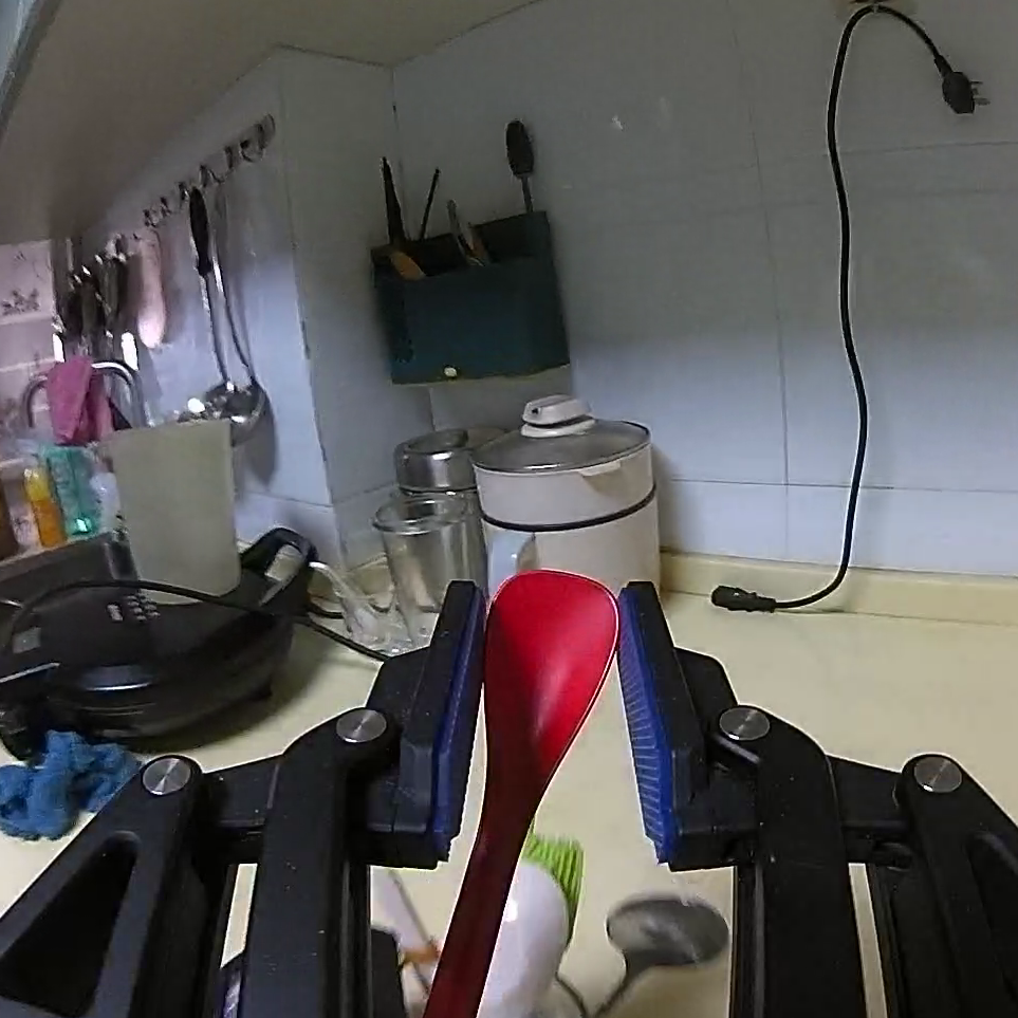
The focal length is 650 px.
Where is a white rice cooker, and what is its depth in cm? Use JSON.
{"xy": [567, 497], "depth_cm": 54.3}
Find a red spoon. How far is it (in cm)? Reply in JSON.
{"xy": [550, 644], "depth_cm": 11.7}
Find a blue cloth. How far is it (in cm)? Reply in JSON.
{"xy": [79, 769], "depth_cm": 36.0}
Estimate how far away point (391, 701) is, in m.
0.088
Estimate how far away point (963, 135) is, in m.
0.426
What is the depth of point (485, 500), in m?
0.587
